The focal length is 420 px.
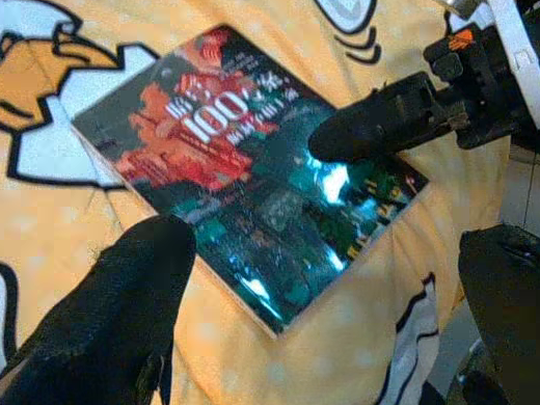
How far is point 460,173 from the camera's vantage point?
337 millimetres

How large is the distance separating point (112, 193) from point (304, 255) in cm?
12.6

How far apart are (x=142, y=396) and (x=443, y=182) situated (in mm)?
290

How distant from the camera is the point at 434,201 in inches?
11.99

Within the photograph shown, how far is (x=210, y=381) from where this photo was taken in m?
0.222

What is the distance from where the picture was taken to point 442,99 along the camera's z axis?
0.216m

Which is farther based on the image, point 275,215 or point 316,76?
point 316,76

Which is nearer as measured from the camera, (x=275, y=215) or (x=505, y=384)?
(x=505, y=384)

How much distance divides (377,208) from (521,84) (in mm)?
114

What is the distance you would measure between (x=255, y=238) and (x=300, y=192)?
4.2cm

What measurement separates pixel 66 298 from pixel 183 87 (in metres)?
0.259

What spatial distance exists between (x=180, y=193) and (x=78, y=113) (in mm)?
100

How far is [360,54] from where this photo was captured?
0.334 metres

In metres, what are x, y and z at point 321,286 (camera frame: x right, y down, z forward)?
(0.030, 0.049, 0.246)

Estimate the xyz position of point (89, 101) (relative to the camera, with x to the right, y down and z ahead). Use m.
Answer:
(-0.128, -0.072, 0.308)

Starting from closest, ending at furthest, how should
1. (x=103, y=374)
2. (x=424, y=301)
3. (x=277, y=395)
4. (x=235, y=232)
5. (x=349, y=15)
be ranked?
(x=103, y=374) < (x=277, y=395) < (x=235, y=232) < (x=424, y=301) < (x=349, y=15)

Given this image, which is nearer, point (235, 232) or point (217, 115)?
point (235, 232)

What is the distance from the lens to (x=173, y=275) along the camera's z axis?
0.287 ft

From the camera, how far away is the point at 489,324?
0.086 metres

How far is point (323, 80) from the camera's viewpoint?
31.4cm

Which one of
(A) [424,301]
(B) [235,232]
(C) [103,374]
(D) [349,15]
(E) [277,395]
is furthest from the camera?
(D) [349,15]

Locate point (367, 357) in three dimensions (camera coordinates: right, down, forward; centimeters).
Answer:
(5.8, 9.2, 24.7)

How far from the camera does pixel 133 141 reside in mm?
287
